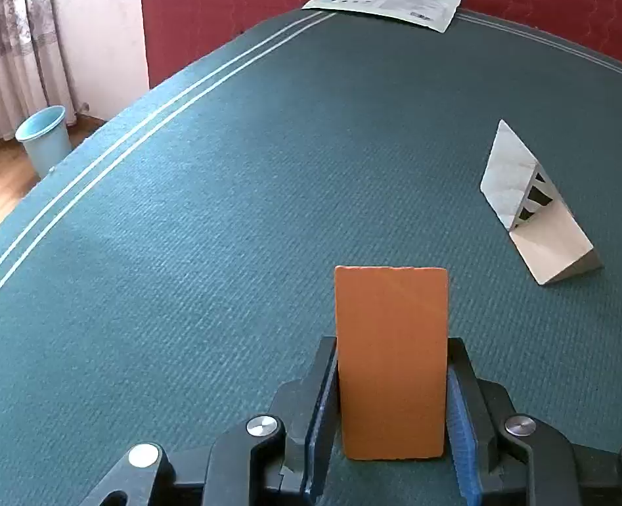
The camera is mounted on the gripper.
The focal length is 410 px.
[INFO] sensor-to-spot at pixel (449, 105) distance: 234 mm
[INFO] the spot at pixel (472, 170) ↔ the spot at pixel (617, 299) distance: 98 mm
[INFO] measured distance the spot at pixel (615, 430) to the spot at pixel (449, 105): 207 mm
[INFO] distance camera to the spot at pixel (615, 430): 103 mm
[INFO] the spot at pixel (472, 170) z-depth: 193 mm
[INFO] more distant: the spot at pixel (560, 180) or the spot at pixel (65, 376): the spot at pixel (560, 180)
